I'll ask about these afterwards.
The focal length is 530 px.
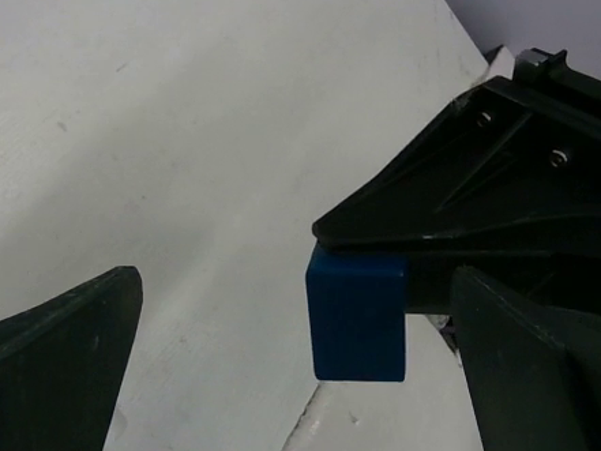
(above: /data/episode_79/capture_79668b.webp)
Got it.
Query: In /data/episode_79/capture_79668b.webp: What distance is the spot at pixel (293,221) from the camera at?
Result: approximately 0.440 m
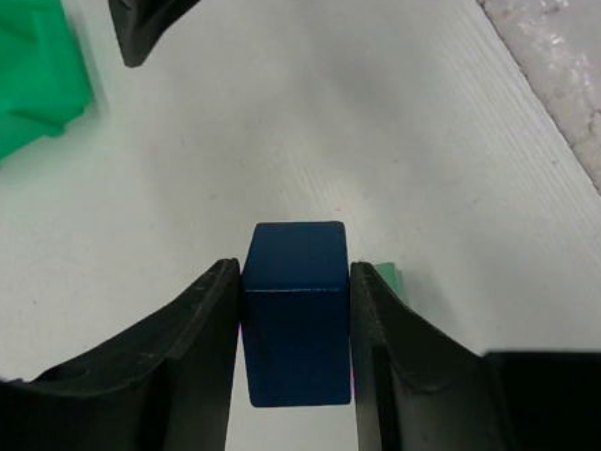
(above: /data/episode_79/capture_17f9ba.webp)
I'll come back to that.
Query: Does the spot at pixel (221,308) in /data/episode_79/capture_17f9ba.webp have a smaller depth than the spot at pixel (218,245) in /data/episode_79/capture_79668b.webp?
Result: yep
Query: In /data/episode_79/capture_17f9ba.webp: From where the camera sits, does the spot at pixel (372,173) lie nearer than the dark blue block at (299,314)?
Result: nope
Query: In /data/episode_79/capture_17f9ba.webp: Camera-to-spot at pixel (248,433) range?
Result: approximately 0.431 m
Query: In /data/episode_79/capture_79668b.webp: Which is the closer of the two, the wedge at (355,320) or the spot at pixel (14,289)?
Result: the wedge at (355,320)
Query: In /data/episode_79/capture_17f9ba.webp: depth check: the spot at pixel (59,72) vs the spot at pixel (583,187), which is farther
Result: the spot at pixel (59,72)
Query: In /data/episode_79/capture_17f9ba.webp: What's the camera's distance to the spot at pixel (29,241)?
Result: approximately 0.531 m
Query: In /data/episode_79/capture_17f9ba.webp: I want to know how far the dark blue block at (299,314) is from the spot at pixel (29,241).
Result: approximately 0.469 m
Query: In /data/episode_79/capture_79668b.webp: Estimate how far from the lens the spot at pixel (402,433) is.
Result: approximately 0.462 m
